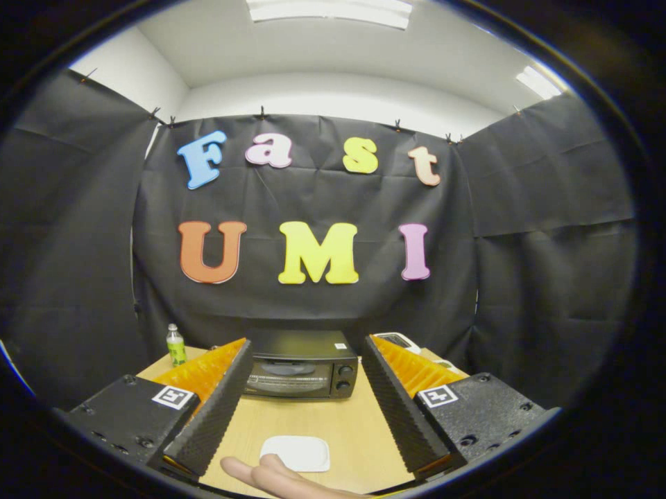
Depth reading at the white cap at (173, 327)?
Approximately 548 millimeters
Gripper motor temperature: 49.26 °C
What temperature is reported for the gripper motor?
The reported gripper motor temperature is 49.26 °C.
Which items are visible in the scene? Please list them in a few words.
Toaster oven, bottle, white dish, hand, gripper, colorful letters, black curtains.
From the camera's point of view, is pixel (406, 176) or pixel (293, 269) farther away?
Pixel (406, 176)
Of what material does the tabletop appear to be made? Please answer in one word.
Wood
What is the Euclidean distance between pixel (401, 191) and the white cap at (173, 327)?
Approximately 1217 millimeters
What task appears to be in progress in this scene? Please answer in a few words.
Handling items on a tabletop.
